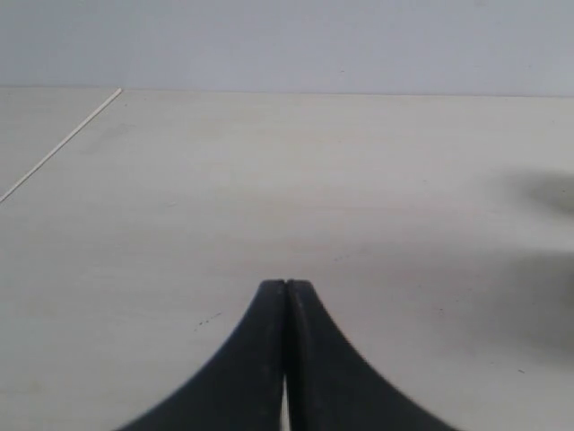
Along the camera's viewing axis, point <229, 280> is 364mm out.
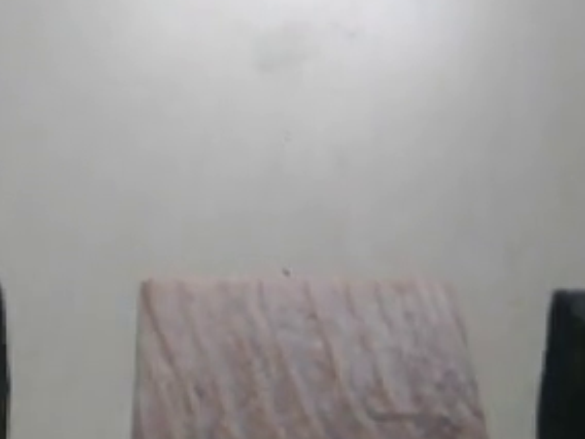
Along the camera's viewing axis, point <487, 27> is 517mm out.
